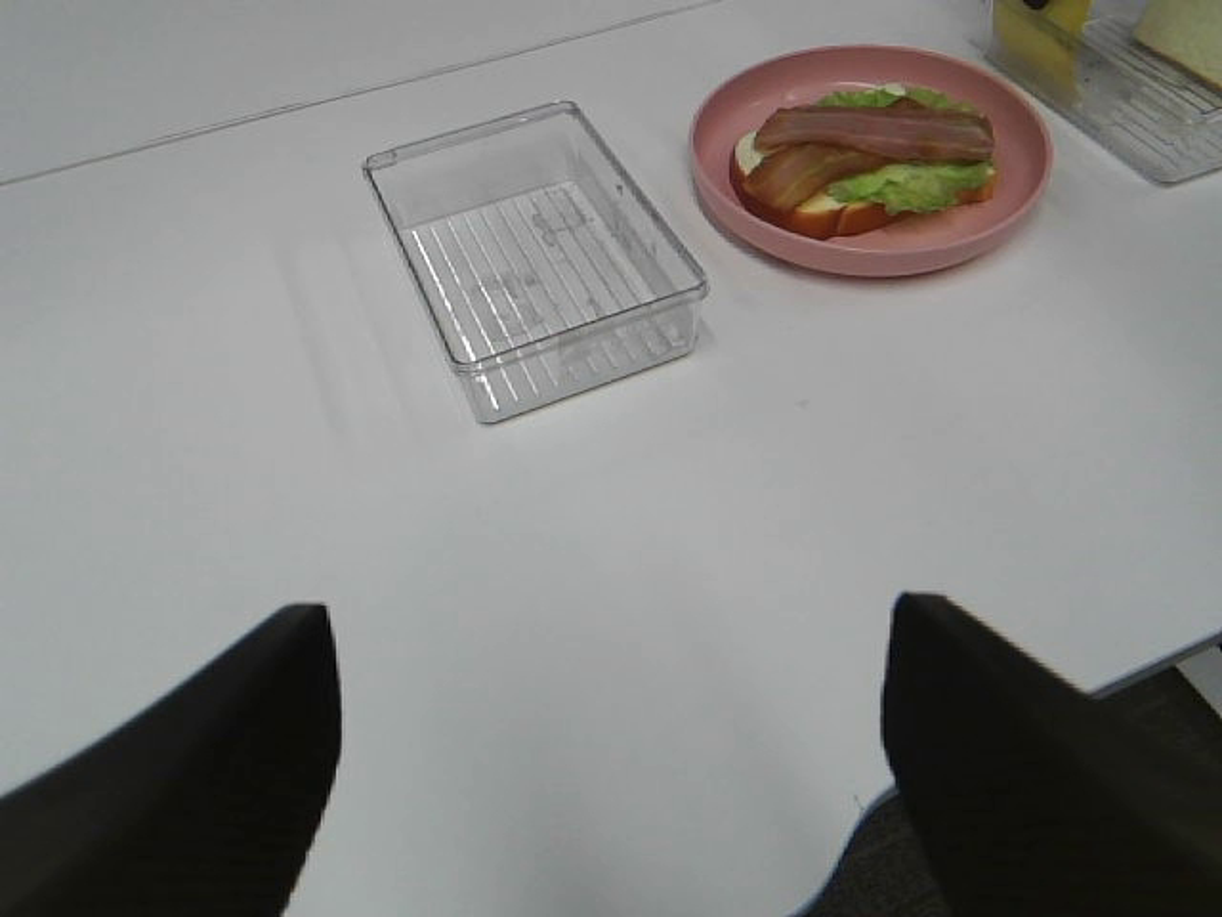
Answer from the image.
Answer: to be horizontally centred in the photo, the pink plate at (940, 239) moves left.
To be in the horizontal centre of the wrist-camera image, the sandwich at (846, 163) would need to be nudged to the left.
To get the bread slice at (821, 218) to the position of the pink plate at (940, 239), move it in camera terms 6.7 cm right, 1.2 cm down and 0.3 cm forward.
